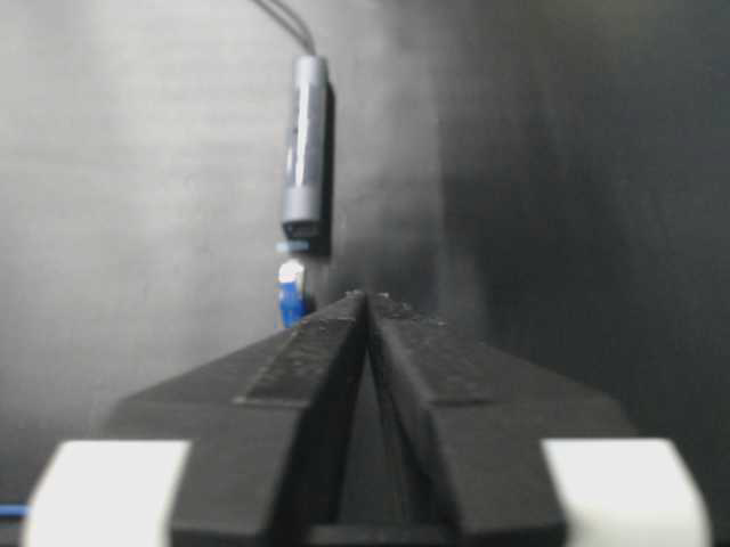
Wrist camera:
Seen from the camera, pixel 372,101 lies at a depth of 0.437 metres.
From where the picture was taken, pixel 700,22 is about 0.444 metres away.
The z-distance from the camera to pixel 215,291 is 0.394 metres.
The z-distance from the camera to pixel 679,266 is 0.381 metres.
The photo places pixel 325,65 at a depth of 0.425 metres.
